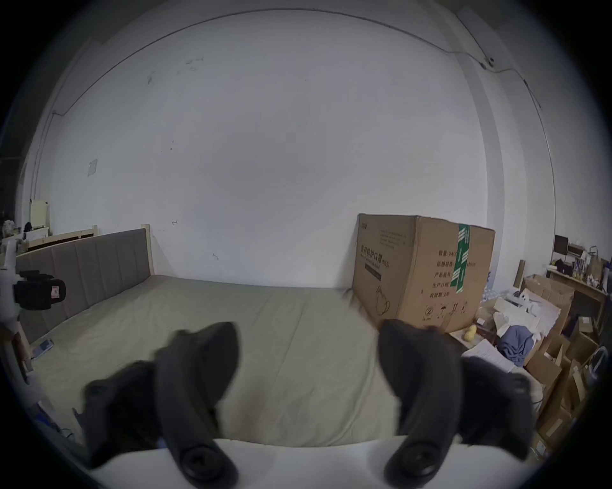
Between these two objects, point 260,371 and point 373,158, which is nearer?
point 260,371

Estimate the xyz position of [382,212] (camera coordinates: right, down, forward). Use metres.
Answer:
(0.514, -0.219, 1.142)

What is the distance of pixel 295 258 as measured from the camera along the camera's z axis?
1162 mm

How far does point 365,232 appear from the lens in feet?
3.32

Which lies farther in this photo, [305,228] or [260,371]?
[305,228]

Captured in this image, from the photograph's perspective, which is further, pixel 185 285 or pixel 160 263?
pixel 160 263

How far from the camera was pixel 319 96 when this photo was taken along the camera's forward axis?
978 millimetres

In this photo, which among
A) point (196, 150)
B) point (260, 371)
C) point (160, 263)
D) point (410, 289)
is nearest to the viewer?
point (260, 371)

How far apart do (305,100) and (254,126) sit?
39.0 centimetres

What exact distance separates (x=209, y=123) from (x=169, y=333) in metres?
1.28

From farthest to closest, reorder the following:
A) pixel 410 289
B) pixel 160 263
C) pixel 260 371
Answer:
pixel 160 263 → pixel 410 289 → pixel 260 371

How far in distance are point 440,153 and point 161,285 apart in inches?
89.41

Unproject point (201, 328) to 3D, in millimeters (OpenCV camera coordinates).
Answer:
(-421, 338, 610)

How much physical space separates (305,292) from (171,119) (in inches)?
64.84

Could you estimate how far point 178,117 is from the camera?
92.9 centimetres

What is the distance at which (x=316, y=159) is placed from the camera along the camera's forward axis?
106.2 cm

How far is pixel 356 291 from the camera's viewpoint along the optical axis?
3.578 ft

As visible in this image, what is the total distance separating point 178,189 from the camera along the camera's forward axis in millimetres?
1033

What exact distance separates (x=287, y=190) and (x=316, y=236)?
1.112 feet

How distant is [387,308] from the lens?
68.0cm

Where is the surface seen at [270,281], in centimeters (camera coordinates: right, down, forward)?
(-23.7, 24.4, 117.7)

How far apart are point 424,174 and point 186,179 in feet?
5.61

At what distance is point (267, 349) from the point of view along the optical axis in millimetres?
557
